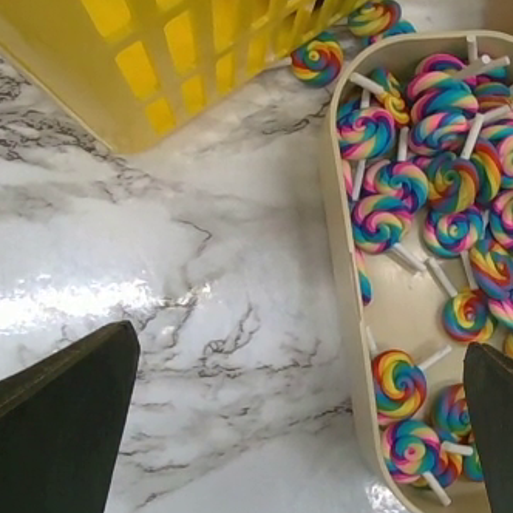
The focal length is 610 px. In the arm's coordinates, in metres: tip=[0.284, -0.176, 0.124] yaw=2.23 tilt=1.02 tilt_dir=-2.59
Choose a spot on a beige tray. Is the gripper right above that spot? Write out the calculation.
Beige tray: at (402, 314)
Going straight down, the gripper lands at: (261, 363)
Error right in the picture ≈ 0.061 m
Error up in the picture ≈ 0.021 m
Picture right, in the arm's axes = (cos(yaw), sin(yaw)) = (cos(2.23), sin(2.23)) = (-0.612, 0.790)
Picture up, in the arm's axes = (-sin(yaw), cos(yaw)) = (-0.790, -0.612)
Move = error right × picture right + error up × picture up = 0.061 × (-0.612, 0.790) + 0.021 × (-0.790, -0.612) = (-0.054, 0.035) m
New position = tip + move = (0.284, -0.176) + (-0.054, 0.035) = (0.230, -0.141) m
Distance to move = √((-0.054)² + 0.035²) = 0.064 m
Lined up (within 0.02 m)? 0.064 ≥ 0.02, so no
